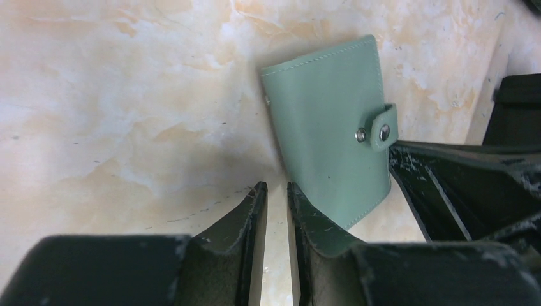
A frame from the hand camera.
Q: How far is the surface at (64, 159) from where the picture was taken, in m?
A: Estimated at 0.106 m.
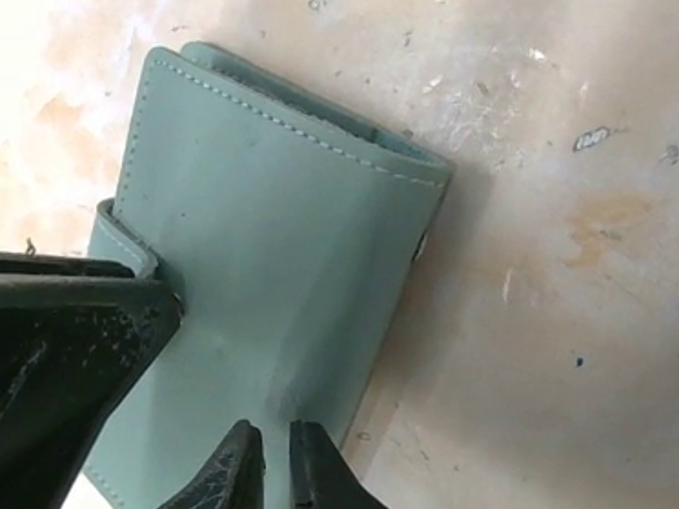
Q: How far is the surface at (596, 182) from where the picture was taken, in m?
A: Estimated at 0.132 m.
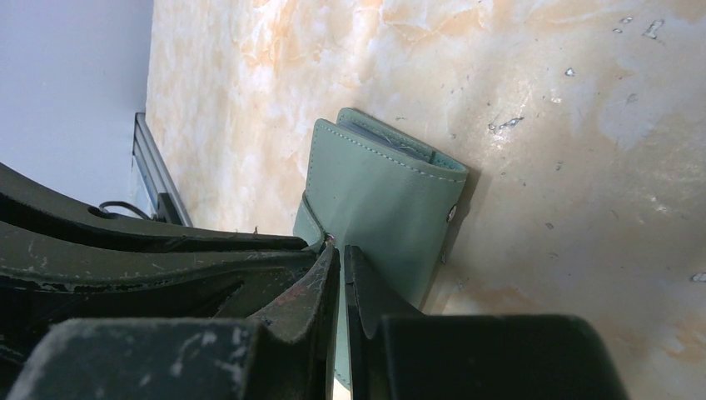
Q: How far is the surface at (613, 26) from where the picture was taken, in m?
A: Estimated at 0.091 m.
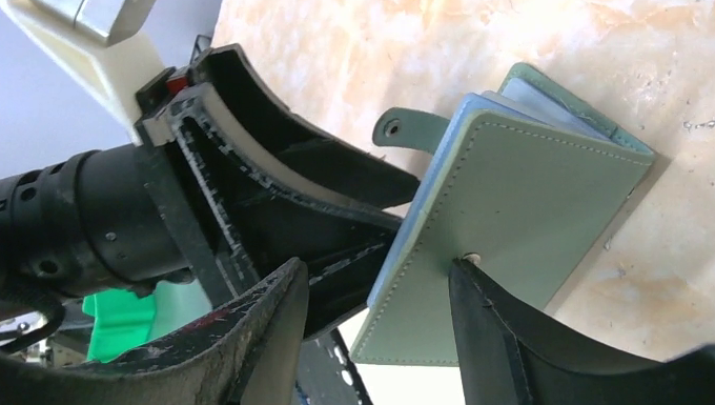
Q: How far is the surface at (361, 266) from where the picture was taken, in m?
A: Estimated at 0.180 m.
